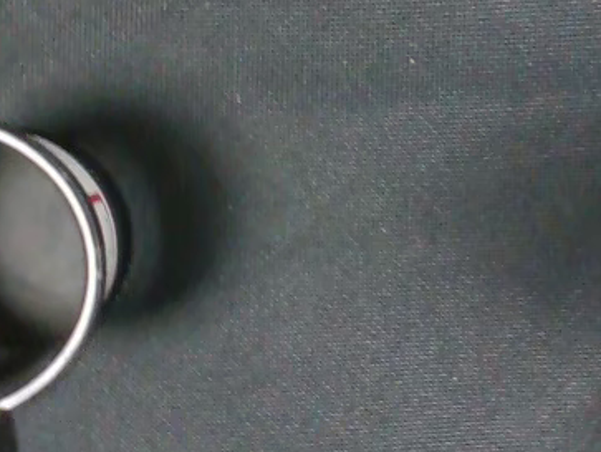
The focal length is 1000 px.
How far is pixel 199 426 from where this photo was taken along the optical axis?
1.261ft

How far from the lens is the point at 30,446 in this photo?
381mm

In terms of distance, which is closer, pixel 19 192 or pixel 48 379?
pixel 48 379

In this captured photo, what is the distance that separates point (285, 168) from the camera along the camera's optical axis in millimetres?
378

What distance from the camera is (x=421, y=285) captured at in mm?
386

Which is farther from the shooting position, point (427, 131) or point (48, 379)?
point (427, 131)

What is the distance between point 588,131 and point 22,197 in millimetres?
213

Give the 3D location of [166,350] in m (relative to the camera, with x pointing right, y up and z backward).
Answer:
(-0.051, -0.047, -0.381)

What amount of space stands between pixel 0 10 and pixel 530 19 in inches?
7.72

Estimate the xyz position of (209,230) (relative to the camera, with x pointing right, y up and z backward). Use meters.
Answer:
(-0.034, -0.002, -0.379)

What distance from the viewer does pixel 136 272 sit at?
1.240ft

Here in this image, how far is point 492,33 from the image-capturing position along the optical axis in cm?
37.9

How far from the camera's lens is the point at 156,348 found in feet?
1.25

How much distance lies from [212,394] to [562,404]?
0.14 meters

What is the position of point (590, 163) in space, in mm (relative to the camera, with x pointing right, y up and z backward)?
(110, 24, -386)

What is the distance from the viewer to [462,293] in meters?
0.39

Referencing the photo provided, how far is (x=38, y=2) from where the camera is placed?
1.209 feet

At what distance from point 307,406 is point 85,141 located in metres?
0.13

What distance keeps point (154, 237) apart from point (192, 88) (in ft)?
0.19

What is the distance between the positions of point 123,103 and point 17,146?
0.313 ft
